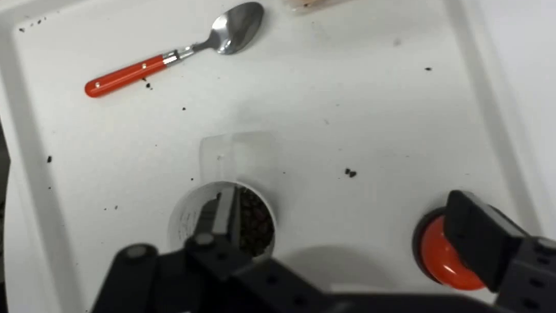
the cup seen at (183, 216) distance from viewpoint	360 mm
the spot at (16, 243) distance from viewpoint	384 mm
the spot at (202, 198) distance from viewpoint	358 mm
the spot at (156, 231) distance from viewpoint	368 mm
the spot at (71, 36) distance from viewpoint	382 mm
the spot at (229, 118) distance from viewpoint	367 mm
